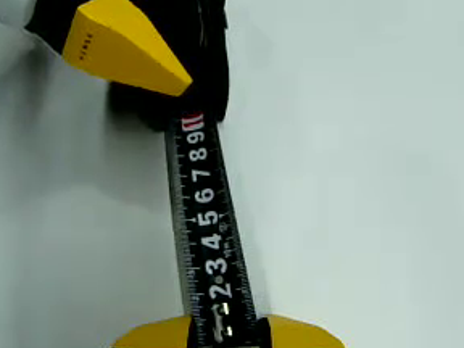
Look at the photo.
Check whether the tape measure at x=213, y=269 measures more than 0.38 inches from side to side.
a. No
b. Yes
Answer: b. Yes
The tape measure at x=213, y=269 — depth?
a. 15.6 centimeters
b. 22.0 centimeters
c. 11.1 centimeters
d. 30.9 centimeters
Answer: c. 11.1 centimeters
